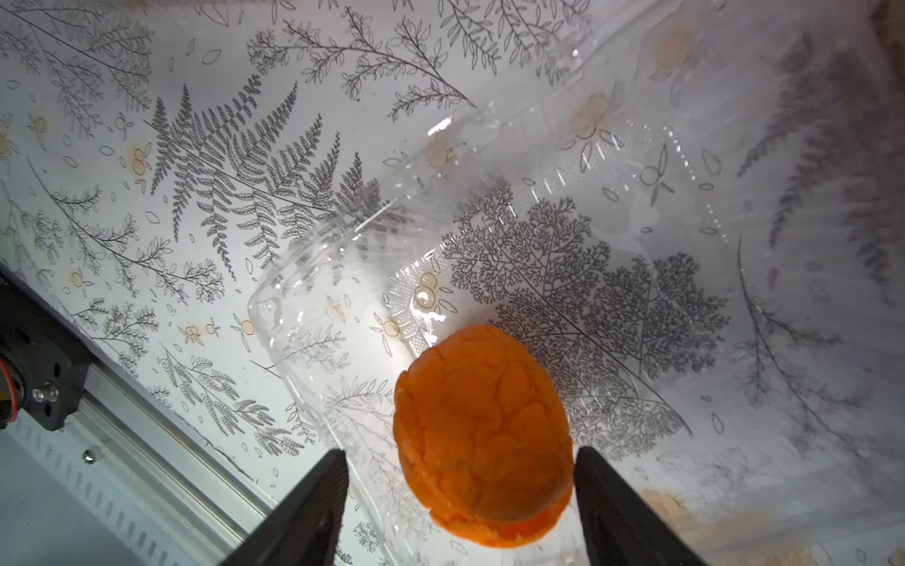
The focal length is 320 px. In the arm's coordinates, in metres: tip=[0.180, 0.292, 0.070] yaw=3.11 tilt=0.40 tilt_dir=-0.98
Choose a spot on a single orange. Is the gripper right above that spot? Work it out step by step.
Single orange: at (482, 431)
Going straight down, the gripper lands at: (458, 466)
Offset right in the image ≈ 0.008 m
Offset up in the image ≈ 0.013 m
Image right, in the arm's axes = (cos(yaw), sin(yaw)) = (cos(3.11), sin(3.11)) = (-1.000, 0.032)
Image up, in the arm's axes = (-sin(yaw), cos(yaw)) = (-0.032, -1.000)
Move = offset right × image right + offset up × image up = 0.008 × (-1.000, 0.032) + 0.013 × (-0.032, -1.000) = (-0.008, -0.013) m
Target = tip + move = (0.180, 0.292) + (-0.008, -0.013) = (0.172, 0.279) m
Distance to move = √((-0.008)² + (-0.013)²) = 0.015 m
Lined up (within 0.02 m)? 0.015 < 0.02, so yes
